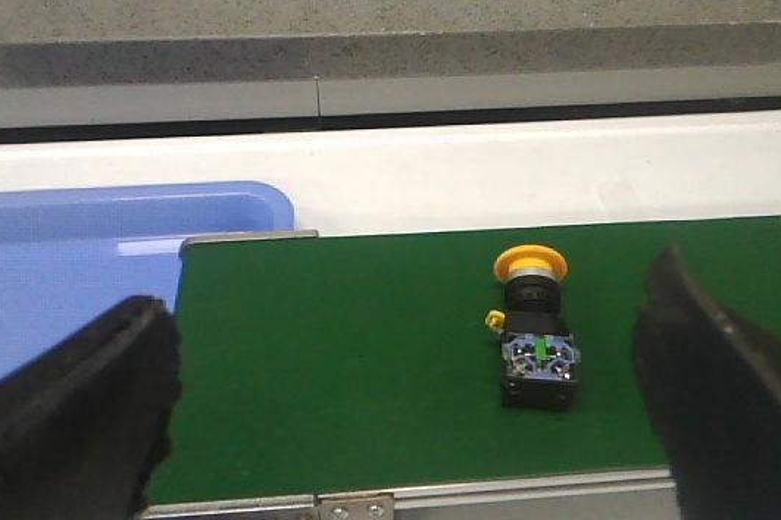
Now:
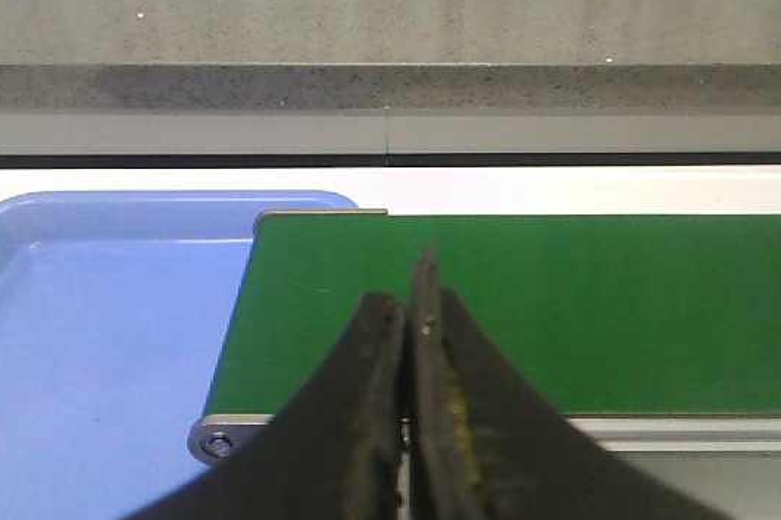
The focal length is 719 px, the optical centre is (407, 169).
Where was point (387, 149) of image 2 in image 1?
[319, 112]
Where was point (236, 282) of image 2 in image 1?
[168, 291]
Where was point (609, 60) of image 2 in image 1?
[548, 24]
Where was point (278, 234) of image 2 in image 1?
[205, 268]
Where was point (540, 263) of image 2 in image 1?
[469, 294]
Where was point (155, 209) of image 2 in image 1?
[75, 212]
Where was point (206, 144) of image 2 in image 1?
[125, 117]
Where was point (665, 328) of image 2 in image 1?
[585, 371]
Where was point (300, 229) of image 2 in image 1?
[228, 261]
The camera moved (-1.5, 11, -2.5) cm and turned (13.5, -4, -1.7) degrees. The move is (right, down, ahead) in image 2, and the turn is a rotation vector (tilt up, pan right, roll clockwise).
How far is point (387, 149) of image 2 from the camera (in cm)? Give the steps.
Same point in image 1: (319, 112)
Lens distortion: small
With the camera's turn undone = (319, 112) rotated by (-13.5, 4, 1.7) degrees = (368, 280)
Shift in y = 280 - 149 = 131 px
Pixels from centre = 280 - 169 = 111 px
Depth = (focal length × move down - pixels from centre × move ahead) / shift = (719 × 11 - 111 × (-2.5)) / 131 = (7909 - (-277.5)) / 131 = 8186.5 / 131 = 62.5 cm
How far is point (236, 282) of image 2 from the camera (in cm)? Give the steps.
Same point in image 1: (168, 291)
Lens distortion: small
With the camera's turn undone = (168, 291) rotated by (-13.5, 4, 1.7) degrees = (202, 464)
Shift in y = 464 - 282 = 182 px
Pixels from centre = 464 - 169 = 295 px
Depth = (focal length × move down - pixels from centre × move ahead) / shift = (719 × 11 - 295 × (-2.5)) / 182 = (7909 - (-737.5)) / 182 = 8646.5 / 182 = 47.5 cm
